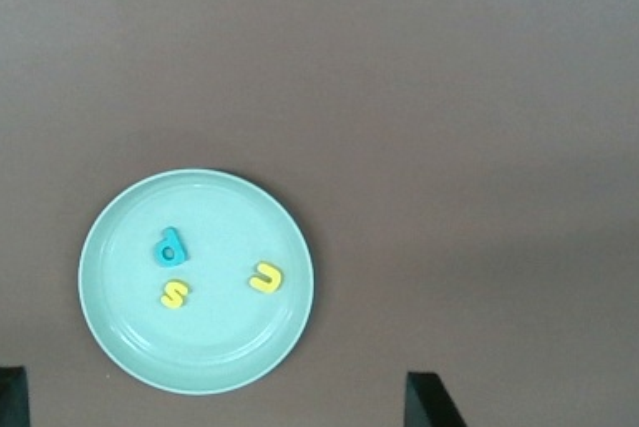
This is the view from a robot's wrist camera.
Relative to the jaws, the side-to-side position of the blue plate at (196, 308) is 4.6 cm to the left.
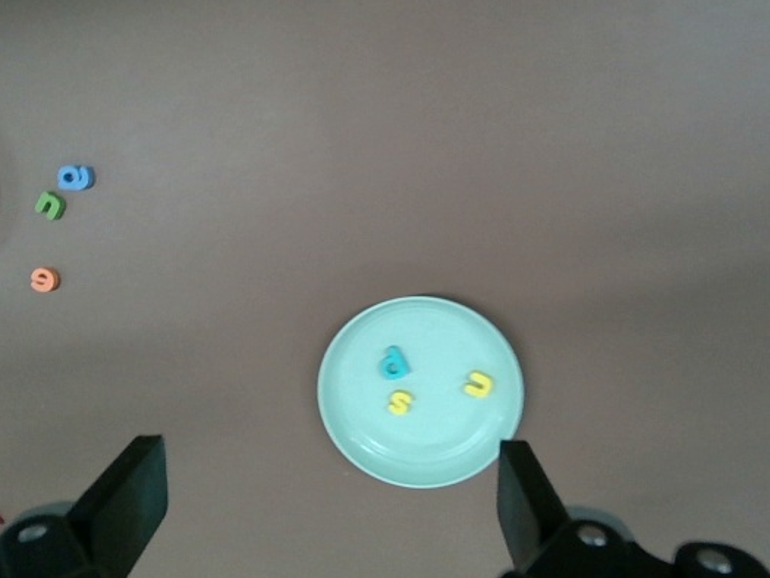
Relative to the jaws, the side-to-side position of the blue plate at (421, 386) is 6.2 cm to the right.
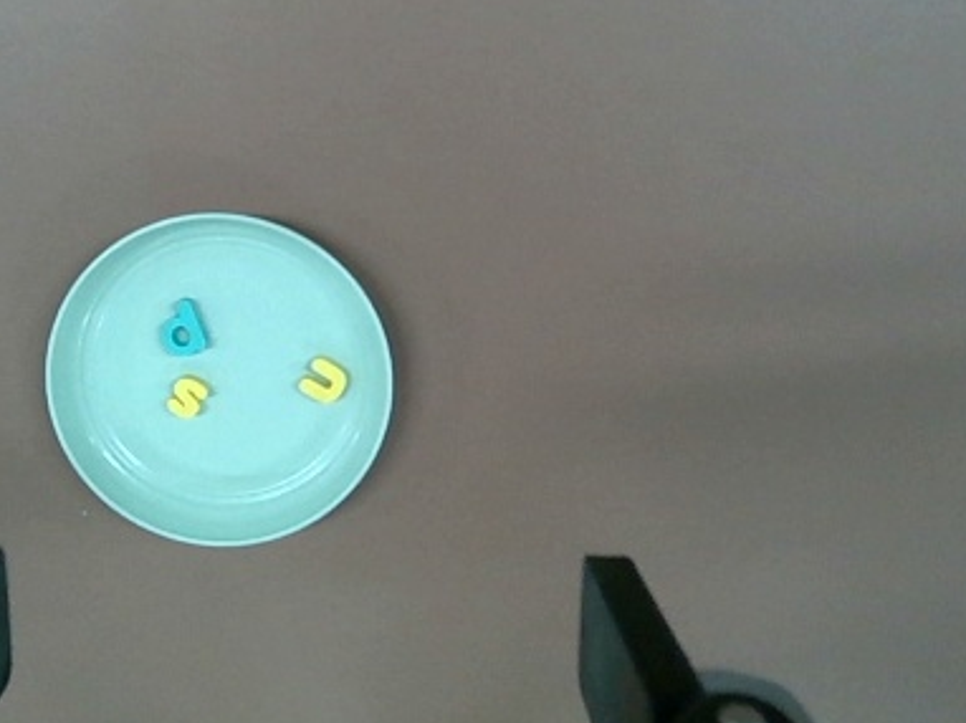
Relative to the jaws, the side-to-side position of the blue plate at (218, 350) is 7.3 cm to the left.
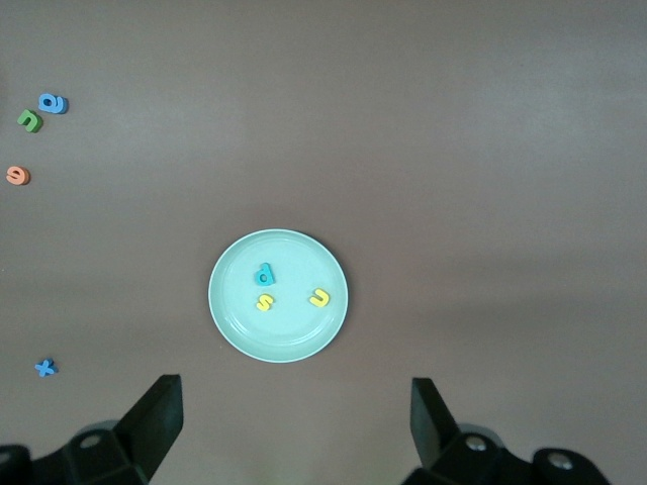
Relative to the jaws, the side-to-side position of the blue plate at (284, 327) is 4.7 cm to the left.
